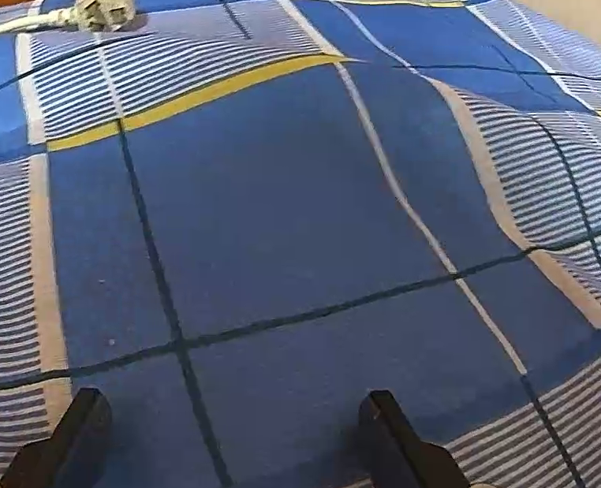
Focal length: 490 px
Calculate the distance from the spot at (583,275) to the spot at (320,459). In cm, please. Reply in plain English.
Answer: The distance separating the spot at (583,275) and the spot at (320,459) is roughly 12.4 centimetres.
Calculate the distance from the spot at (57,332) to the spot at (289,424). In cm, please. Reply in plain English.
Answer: The distance separating the spot at (57,332) and the spot at (289,424) is roughly 7.1 centimetres.
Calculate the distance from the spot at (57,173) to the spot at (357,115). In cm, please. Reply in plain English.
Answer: The distance separating the spot at (57,173) and the spot at (357,115) is roughly 12.1 centimetres.
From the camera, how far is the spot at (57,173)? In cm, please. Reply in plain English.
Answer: The depth of the spot at (57,173) is 17.1 centimetres.
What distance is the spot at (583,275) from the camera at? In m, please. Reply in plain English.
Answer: The camera is separated from the spot at (583,275) by 0.165 metres.
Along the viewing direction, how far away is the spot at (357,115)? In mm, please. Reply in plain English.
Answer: The distance from the camera to the spot at (357,115) is 191 millimetres.
